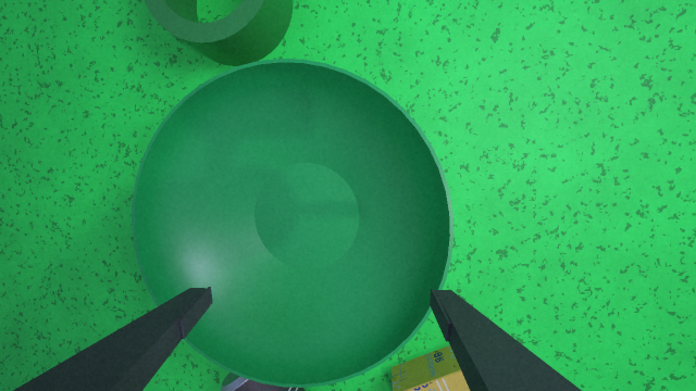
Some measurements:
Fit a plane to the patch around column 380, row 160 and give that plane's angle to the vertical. 54°
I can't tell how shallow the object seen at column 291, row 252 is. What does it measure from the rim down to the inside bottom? 62 mm
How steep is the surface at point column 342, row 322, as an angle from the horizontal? 40°
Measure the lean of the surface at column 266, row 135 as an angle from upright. 58°
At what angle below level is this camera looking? 82°
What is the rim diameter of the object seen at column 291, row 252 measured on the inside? 223 mm
